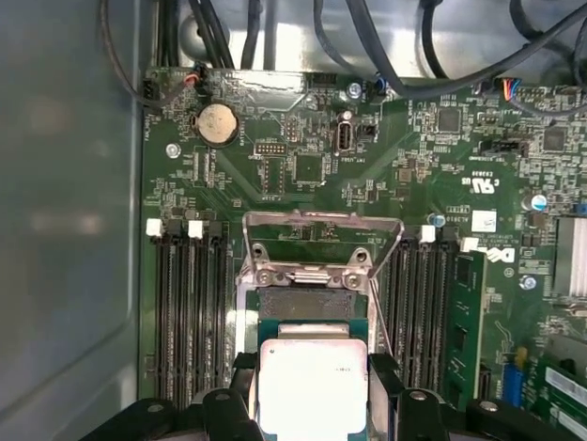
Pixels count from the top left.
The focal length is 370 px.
So how far away from us is the spot at [440, 51] in this picture?
21.3 cm

So how far away from us is the motherboard socket located at [308, 305] in this picture?
19.6 cm

So how far away from us is the cpu located at [312, 387] in this picture?
14.2 cm

So how far away from us is the spot at [147, 81] in this picture?
18.9 cm

So how far away from us is the green stick located at [467, 324] in this picture?
18.2 cm

So how far away from us is the spot at [423, 335] in this picture?
20.3 cm

